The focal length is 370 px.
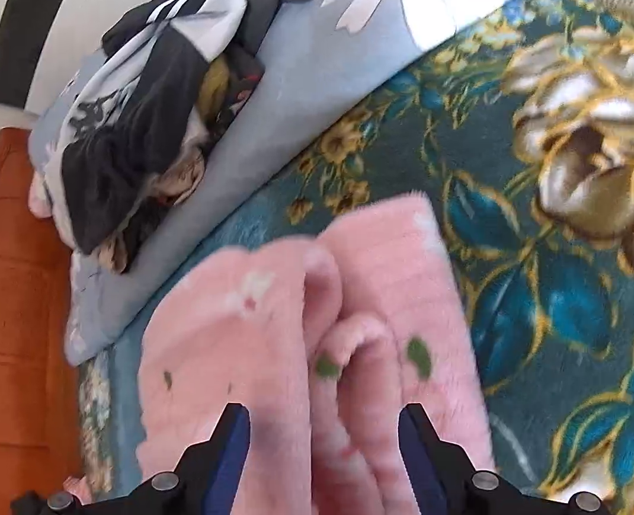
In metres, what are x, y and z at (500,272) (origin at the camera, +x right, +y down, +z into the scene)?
(0.093, 0.005, 0.170)

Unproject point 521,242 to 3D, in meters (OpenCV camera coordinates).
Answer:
(0.103, -0.011, 0.165)

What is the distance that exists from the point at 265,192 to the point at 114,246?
0.235 metres

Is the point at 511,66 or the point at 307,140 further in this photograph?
the point at 307,140

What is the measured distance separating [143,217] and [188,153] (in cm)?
14.5

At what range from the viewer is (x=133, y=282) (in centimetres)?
51.0

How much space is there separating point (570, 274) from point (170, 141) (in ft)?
1.121

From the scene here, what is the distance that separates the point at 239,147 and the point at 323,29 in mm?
137

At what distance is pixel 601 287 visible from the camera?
0.128m

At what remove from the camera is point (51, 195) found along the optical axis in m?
0.469

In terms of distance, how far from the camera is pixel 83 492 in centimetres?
75.7

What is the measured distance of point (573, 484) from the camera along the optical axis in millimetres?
108

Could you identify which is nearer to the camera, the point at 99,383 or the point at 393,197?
the point at 393,197

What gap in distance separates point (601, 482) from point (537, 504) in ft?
0.306

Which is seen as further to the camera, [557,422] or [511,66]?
[511,66]

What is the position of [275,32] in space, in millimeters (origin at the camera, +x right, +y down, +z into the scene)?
(-46, -254, 349)

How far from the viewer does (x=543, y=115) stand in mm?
167

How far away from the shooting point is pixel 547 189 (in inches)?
6.27

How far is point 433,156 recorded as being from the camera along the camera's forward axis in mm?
220

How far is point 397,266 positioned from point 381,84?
0.176 metres

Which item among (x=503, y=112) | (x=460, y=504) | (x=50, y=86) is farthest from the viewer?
(x=50, y=86)

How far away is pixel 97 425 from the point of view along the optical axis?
75.1 centimetres

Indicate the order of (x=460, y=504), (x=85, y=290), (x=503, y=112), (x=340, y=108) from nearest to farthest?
1. (x=460, y=504)
2. (x=503, y=112)
3. (x=340, y=108)
4. (x=85, y=290)
